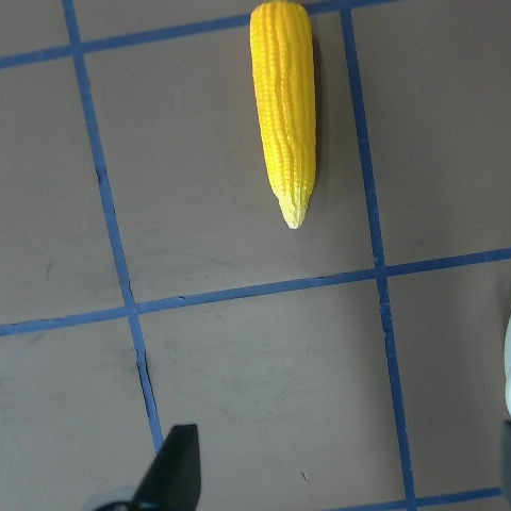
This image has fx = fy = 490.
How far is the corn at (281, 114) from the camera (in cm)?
40.4
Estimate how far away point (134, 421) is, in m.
0.489
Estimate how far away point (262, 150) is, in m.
0.448
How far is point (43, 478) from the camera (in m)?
0.501
